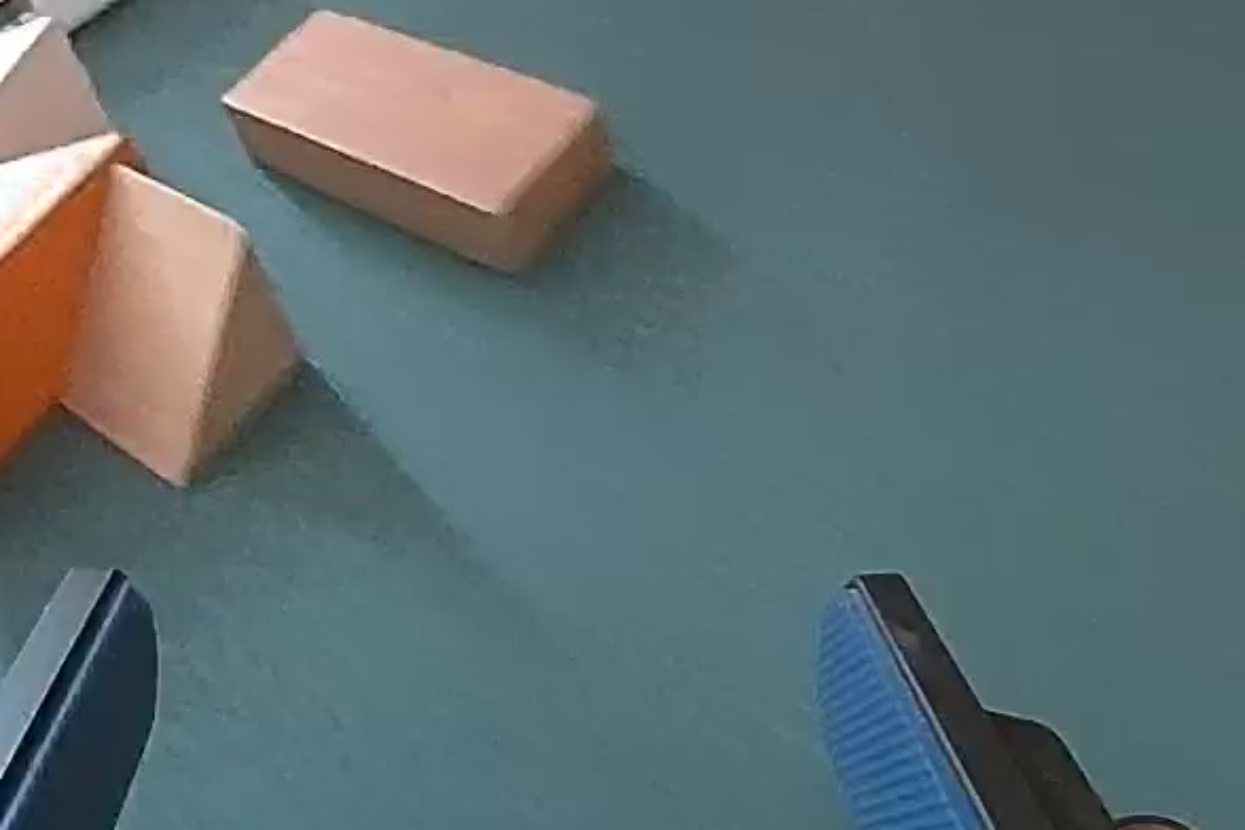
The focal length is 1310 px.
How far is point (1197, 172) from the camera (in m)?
0.178
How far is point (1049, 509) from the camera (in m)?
0.148
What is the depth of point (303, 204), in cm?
21.1
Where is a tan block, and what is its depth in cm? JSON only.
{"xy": [479, 157], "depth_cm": 19.1}
